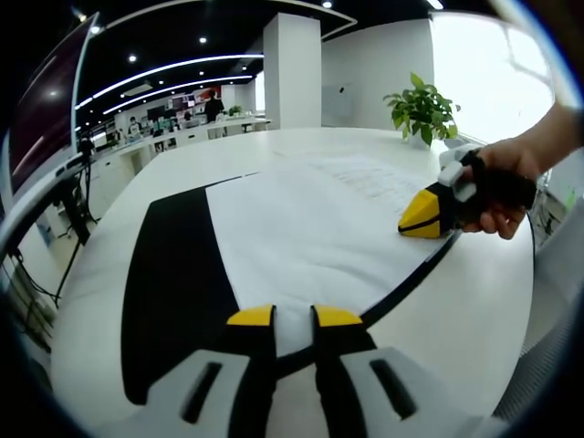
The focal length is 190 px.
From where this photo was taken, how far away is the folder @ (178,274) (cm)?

15 centimetres.

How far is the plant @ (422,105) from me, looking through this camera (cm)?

61 centimetres.

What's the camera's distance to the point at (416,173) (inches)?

15 inches.

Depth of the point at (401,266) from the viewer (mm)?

144 millimetres.

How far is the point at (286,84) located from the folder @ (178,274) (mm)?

2922 millimetres.

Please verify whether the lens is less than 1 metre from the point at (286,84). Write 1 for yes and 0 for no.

0

